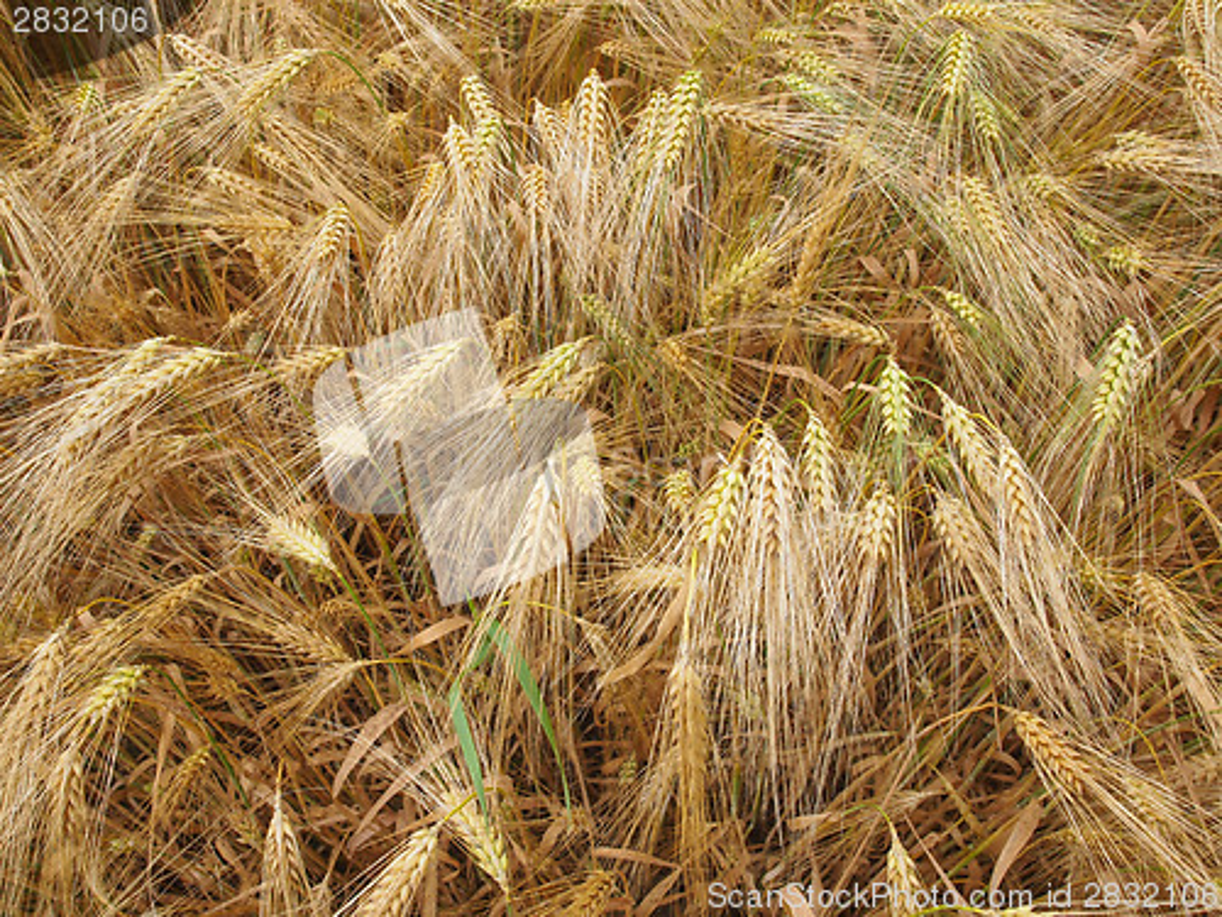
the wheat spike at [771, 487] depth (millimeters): 666
